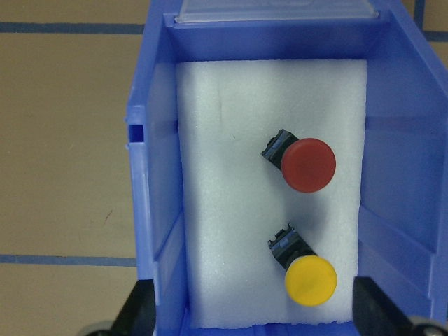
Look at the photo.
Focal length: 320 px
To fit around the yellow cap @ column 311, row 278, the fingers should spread 4 centimetres.
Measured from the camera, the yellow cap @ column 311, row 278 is 24 centimetres away.
